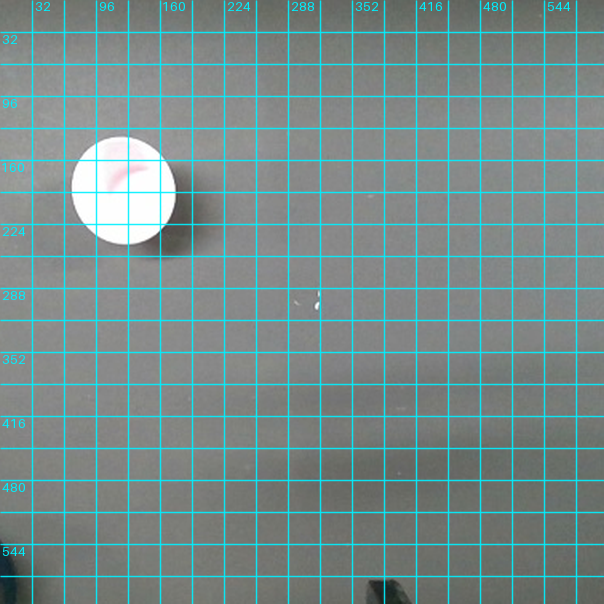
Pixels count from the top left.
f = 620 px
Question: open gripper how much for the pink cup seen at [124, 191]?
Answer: About 3.2 in across.

